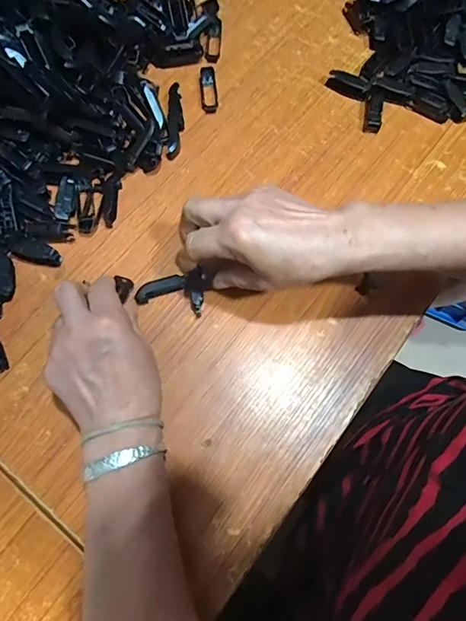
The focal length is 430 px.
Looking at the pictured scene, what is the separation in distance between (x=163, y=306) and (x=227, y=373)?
0.088m

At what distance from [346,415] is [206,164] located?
0.957 ft

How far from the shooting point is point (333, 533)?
0.367 m

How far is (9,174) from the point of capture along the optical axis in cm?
41.8

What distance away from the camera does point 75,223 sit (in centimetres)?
42.2

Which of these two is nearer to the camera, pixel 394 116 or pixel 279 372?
pixel 279 372

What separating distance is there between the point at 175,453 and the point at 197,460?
0.77 inches

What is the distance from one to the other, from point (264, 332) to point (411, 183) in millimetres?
226

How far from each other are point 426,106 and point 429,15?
10.7 cm

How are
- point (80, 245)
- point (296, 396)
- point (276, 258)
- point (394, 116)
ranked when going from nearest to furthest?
point (276, 258), point (296, 396), point (80, 245), point (394, 116)

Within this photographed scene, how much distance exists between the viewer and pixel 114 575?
262mm

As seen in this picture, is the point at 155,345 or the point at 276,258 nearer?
the point at 276,258

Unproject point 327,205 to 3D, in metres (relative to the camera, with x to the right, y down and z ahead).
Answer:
(0.098, -0.110, 0.445)

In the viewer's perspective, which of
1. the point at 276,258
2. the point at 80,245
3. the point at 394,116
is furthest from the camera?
the point at 394,116

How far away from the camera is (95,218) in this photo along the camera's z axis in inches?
16.71

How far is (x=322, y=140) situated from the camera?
46.3 cm

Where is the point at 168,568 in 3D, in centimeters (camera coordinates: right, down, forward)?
(-4.1, 16.7, 27.5)

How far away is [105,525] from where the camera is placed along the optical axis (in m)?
0.279

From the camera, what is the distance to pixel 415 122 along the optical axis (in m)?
0.470

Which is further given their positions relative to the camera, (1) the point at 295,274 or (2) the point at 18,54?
(2) the point at 18,54

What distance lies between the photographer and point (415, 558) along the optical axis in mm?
234

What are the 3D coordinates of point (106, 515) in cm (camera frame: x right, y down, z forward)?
(-8.3, 13.6, 28.1)

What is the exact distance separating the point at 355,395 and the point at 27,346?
0.985 feet
